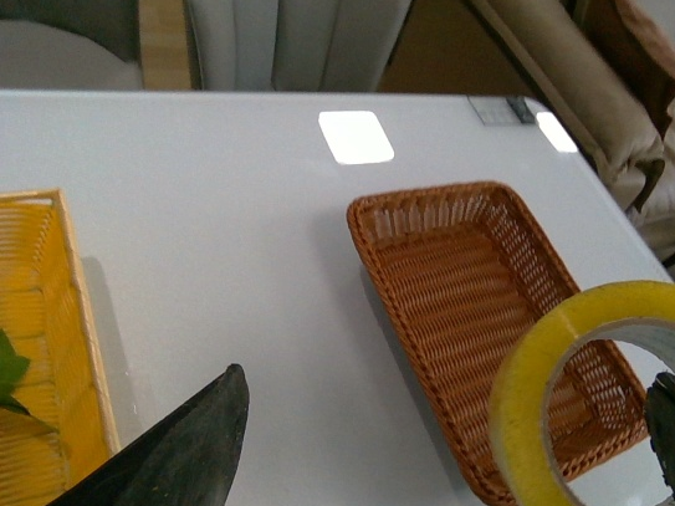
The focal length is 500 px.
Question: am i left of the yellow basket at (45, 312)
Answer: No.

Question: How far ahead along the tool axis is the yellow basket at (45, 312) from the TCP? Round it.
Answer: 11 in.

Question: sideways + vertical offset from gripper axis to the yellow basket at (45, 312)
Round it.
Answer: Left 12 in, then down 6 in.

